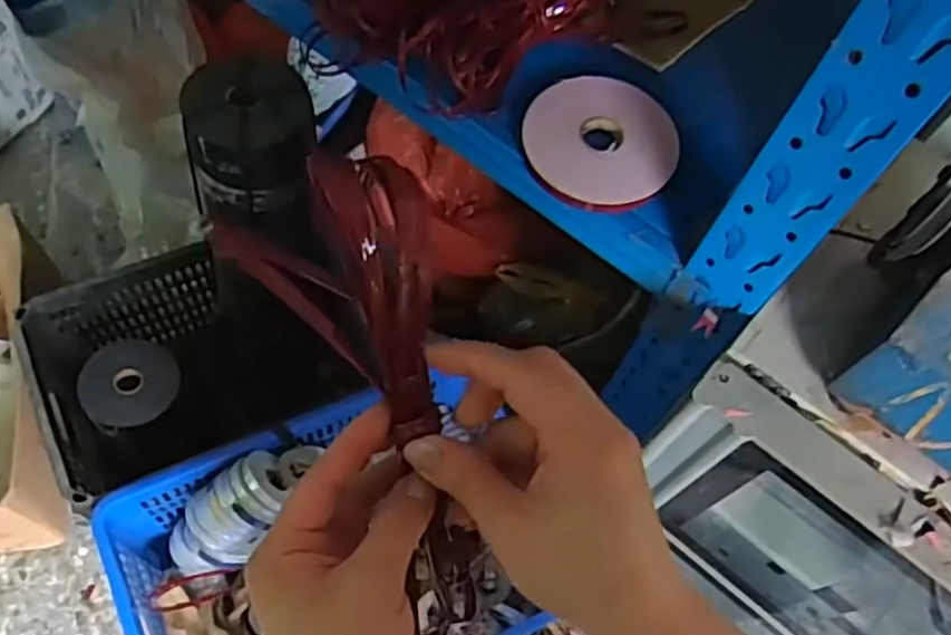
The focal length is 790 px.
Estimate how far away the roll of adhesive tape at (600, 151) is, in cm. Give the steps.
Edges: (520, 142), (680, 142)
Physical span ~ 14.8 cm
Apparent span = 680 - 520 = 160 px
Depth = focal length * physical span / apparent span = 790 * 14.8 / 160 = 73.1 cm
